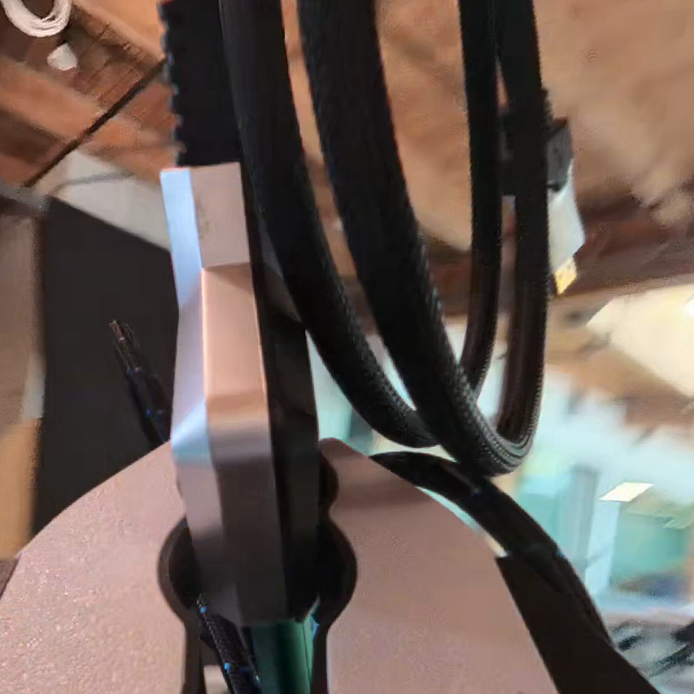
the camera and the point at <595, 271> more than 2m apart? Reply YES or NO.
YES
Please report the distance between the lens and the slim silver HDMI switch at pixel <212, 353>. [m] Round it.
Along the camera's viewing axis, the slim silver HDMI switch at pixel <212, 353> is 0.09m out.
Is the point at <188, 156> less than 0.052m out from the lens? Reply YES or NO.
NO
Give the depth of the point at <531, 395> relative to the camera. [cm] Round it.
The depth of the point at <531, 395> is 14cm.
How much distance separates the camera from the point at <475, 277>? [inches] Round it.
The point at <475, 277> has a depth from the camera of 6in.
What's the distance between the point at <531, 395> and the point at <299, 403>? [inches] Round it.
The vector from the point at <531, 395> to the point at <299, 403> has a length of 3in.
